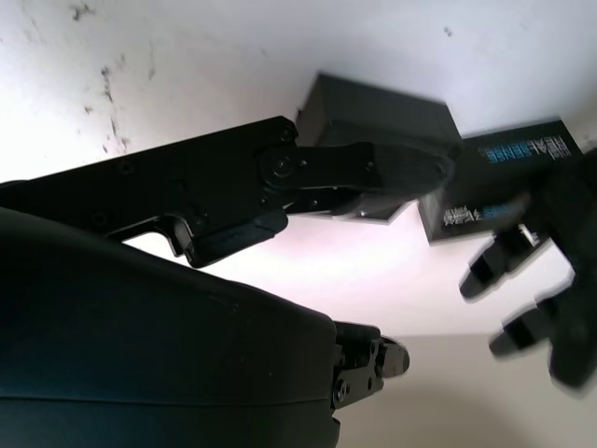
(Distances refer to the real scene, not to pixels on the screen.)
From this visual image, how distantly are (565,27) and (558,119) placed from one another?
7.8 centimetres

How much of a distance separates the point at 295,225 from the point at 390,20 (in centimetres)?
19.2

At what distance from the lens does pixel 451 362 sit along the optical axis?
1070 millimetres

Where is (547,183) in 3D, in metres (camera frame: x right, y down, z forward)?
(0.161, -0.028, 0.244)

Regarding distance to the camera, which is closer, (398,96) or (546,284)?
(398,96)

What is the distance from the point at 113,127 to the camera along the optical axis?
0.22 metres

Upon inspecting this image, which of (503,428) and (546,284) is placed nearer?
(546,284)

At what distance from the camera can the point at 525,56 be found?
0.21 metres

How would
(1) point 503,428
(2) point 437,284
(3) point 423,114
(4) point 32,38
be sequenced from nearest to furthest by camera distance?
(4) point 32,38 → (3) point 423,114 → (2) point 437,284 → (1) point 503,428

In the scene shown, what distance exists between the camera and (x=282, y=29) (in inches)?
7.09

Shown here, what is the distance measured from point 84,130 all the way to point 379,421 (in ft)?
3.58

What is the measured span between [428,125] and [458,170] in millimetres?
56

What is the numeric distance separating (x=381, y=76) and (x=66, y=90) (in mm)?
173

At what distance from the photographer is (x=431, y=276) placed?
51.0 centimetres

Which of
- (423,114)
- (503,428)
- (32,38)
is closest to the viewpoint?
(32,38)

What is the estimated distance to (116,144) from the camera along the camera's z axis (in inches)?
9.11

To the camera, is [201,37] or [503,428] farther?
[503,428]

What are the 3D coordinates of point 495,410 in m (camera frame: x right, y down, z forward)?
(0.537, 0.526, 1.030)

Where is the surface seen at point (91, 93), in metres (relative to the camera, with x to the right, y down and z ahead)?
(-0.117, -0.072, 0.199)

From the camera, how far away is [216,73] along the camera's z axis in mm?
197

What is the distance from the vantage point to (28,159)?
23.1cm

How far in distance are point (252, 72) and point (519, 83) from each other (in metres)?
0.17

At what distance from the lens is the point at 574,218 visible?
0.699 ft
